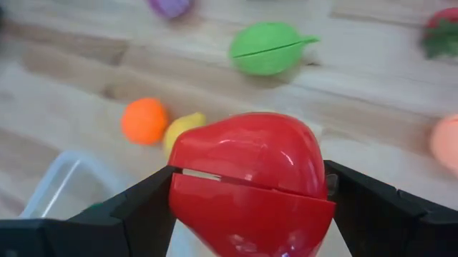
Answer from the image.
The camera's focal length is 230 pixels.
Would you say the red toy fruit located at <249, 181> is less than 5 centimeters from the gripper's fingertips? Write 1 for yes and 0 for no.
1
